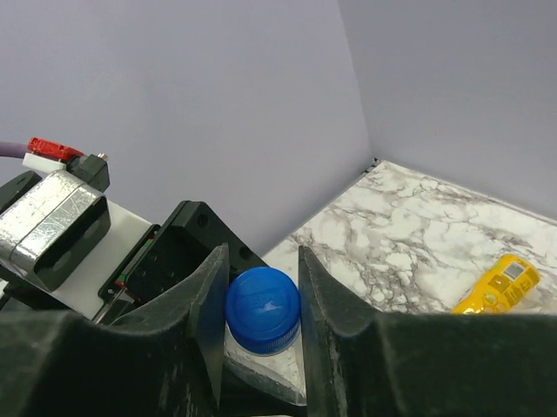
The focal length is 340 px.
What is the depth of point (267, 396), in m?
0.163
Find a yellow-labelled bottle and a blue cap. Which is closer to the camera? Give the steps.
Yellow-labelled bottle: at (503, 286), depth ≈ 55.5 cm
Blue cap: at (262, 308), depth ≈ 12.9 cm
Depths: 12.9 < 55.5
Closer to the camera: blue cap
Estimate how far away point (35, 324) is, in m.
0.038
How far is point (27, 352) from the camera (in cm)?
3.6
